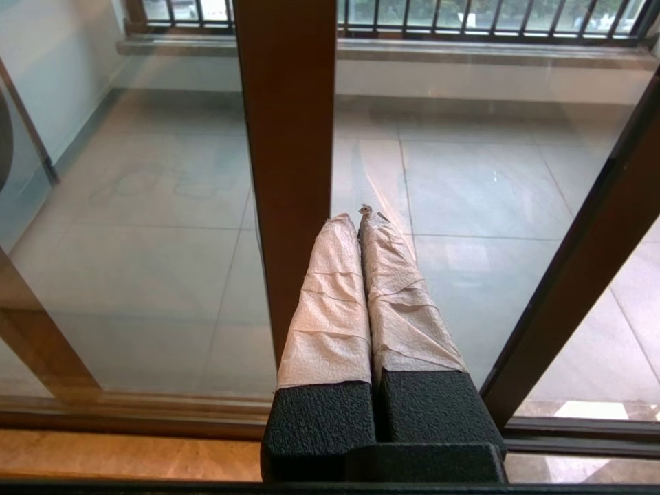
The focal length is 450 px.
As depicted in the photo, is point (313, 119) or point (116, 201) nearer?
point (313, 119)

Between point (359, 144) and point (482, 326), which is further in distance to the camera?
point (482, 326)

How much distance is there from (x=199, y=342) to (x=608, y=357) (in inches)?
42.68

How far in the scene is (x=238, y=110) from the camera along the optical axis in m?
0.432

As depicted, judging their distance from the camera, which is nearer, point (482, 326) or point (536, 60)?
point (536, 60)

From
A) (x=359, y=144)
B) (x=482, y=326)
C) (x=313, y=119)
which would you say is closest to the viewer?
(x=313, y=119)

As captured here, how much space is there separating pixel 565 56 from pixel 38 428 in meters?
1.240

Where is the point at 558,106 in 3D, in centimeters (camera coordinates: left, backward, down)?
(-24.8, -49.4, -15.3)

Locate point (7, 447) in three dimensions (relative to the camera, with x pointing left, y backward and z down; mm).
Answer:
(742, -981, 460)

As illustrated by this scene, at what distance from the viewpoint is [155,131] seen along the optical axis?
0.456 metres

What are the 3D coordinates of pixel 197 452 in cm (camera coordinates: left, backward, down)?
(31.1, -101.9, 47.8)

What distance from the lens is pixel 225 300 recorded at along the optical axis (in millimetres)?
658

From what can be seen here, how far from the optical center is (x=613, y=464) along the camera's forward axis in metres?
1.000

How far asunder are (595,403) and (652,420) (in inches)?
5.09

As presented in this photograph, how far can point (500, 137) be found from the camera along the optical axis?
0.524 metres

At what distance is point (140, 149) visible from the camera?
0.476 metres

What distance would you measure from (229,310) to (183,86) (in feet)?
1.189

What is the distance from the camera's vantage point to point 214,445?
1.028 meters

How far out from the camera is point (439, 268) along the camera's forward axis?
2.271 ft

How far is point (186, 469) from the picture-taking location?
985 mm

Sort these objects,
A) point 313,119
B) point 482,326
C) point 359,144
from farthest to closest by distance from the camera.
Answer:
point 482,326 > point 359,144 > point 313,119

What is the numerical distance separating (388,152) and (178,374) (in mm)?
588

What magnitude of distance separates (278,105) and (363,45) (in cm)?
11.0
